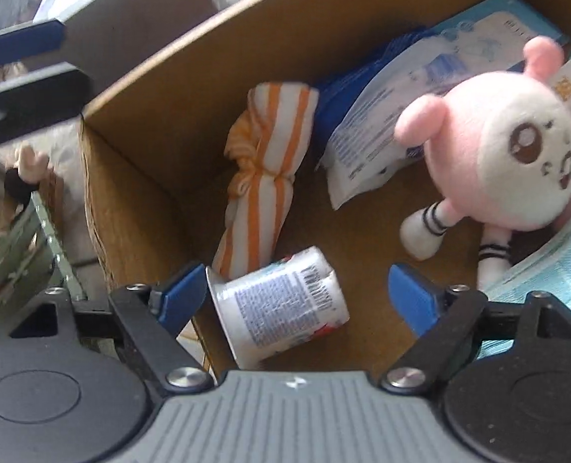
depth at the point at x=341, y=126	22.6 centimeters
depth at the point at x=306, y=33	22.2 centimeters
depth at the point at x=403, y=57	21.2 centimeters
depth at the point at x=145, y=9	72.3 centimeters
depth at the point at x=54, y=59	72.3 centimeters
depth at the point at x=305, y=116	22.1 centimeters
